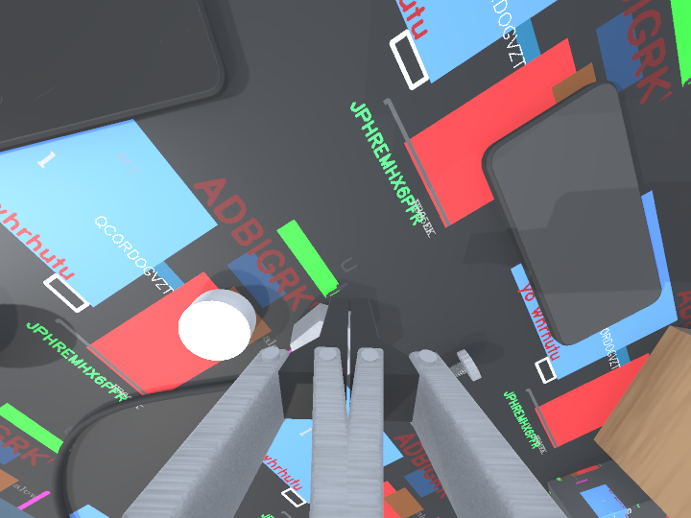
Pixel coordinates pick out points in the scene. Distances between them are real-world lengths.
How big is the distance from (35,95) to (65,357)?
145 millimetres

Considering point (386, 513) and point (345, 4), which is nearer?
point (345, 4)

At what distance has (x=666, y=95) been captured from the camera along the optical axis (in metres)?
0.144

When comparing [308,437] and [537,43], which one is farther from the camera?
[308,437]

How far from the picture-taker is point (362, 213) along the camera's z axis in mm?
152

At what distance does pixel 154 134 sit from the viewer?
0.133m

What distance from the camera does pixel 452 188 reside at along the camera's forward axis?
0.151 meters

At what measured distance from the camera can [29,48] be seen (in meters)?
0.112

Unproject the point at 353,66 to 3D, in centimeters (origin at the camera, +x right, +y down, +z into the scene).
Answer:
(0.4, -9.1, 12.9)

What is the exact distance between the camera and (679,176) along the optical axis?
0.159 metres

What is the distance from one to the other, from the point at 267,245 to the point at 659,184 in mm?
229

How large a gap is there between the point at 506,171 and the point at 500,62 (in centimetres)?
5.1

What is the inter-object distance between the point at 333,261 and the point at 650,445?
25.8cm

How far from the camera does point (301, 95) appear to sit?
13.2 centimetres

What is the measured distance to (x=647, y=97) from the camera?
0.143 metres

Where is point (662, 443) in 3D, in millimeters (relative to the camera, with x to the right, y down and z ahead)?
(216, 126, 187)

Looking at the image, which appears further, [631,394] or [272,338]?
[631,394]
